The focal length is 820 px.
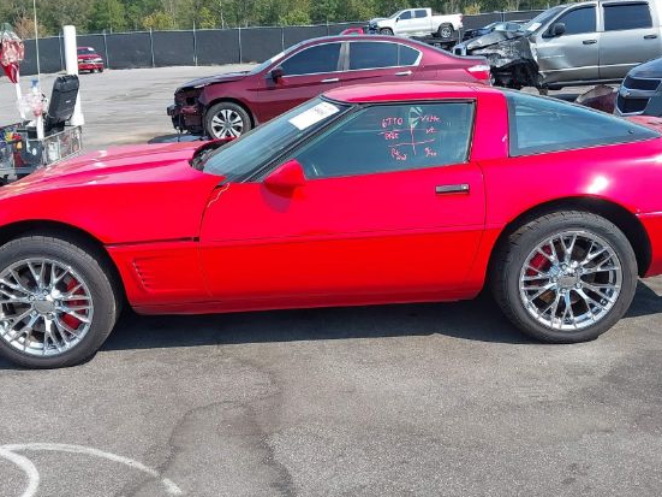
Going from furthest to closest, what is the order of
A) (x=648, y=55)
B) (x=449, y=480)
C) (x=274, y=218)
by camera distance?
(x=648, y=55), (x=274, y=218), (x=449, y=480)

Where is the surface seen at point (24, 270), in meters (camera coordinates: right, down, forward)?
(-1.68, 0.12, 4.47)

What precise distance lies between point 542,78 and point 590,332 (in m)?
10.7

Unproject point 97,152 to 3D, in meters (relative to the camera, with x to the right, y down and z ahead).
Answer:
(-1.64, -0.68, 5.73)

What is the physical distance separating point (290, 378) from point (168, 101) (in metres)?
18.3

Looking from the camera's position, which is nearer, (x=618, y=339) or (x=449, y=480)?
(x=449, y=480)

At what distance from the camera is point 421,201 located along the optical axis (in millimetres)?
4438

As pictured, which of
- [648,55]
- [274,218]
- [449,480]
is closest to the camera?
[449,480]

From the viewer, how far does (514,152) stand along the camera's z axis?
15.0 ft

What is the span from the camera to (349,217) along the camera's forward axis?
4.41 m

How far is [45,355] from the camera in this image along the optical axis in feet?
14.7

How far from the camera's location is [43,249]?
14.3ft

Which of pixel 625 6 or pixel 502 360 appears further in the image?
pixel 625 6

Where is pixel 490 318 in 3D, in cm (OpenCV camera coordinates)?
(98, 43, 508)

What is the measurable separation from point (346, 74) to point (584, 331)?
7.17 m

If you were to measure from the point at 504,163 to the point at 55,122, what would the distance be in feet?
20.2

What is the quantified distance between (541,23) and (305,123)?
12.5m

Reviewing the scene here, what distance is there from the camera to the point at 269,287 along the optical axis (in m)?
4.46

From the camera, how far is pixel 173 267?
174 inches

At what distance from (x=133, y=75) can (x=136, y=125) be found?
22707mm

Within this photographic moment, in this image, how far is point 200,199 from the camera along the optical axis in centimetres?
442

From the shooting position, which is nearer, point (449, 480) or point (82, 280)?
point (449, 480)

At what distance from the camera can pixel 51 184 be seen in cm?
468
